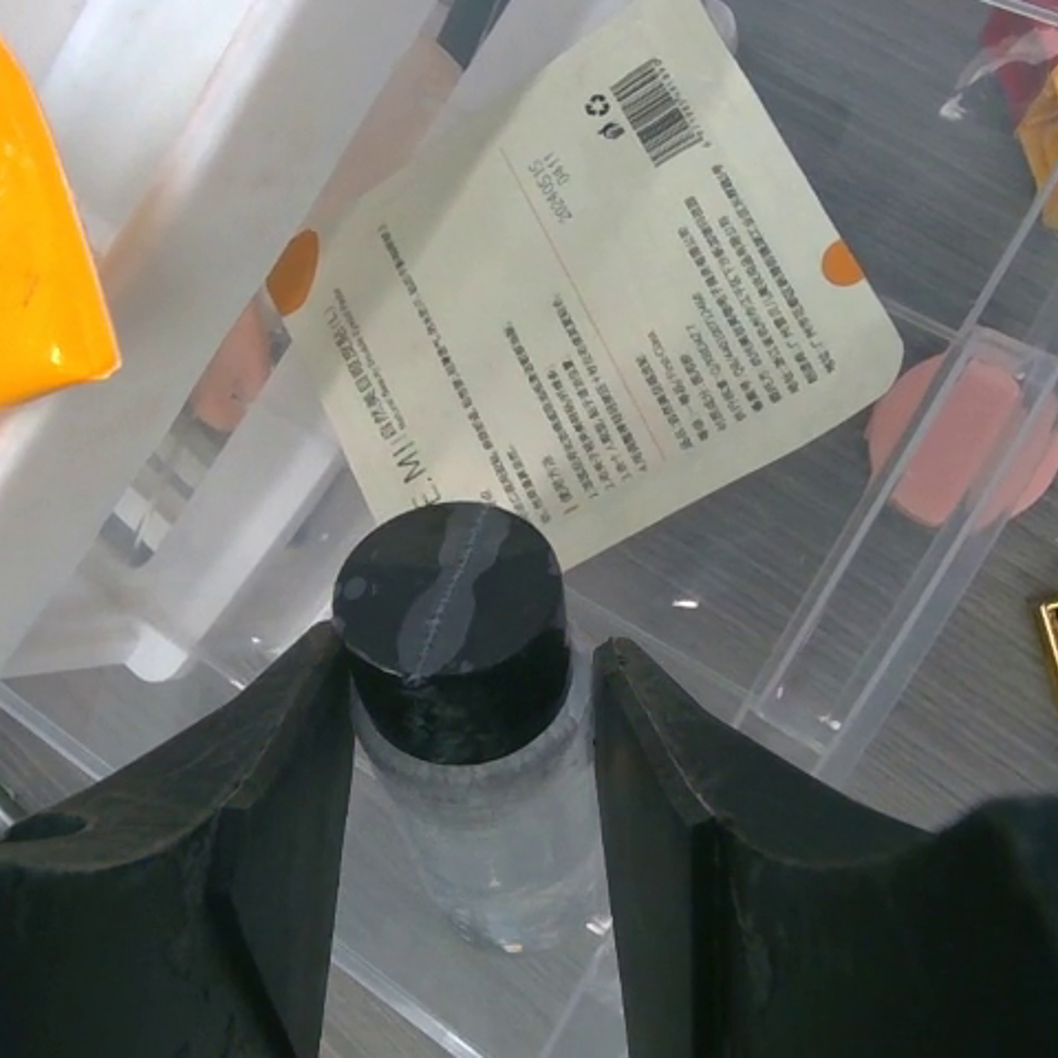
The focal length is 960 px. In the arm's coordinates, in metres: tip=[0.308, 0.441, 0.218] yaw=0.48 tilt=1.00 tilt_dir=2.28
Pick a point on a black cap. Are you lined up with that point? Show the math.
Black cap: at (448, 585)
Going straight down, the gripper lands at: (674, 639)
Offset right in the image ≈ 0.006 m, ignoring height (the point only appears left of the landing spot because of the viewpoint)
Offset up in the image ≈ 0.010 m
Image right, in the arm's axes = (cos(yaw), sin(yaw)) = (cos(0.48), sin(0.48)) = (0.887, 0.462)
Image up, in the arm's axes = (-sin(yaw), cos(yaw)) = (-0.462, 0.887)
Move = offset right · image right + offset up · image up = 0.006 · (0.887, 0.462) + 0.010 · (-0.462, 0.887) = (0.001, 0.012) m
Target = tip + move = (0.308, 0.441) + (0.001, 0.012) = (0.309, 0.453) m
Distance to move = √(0.001² + 0.012²) = 0.012 m
Lined up (within 0.02 m)? 0.012 < 0.02, so yes
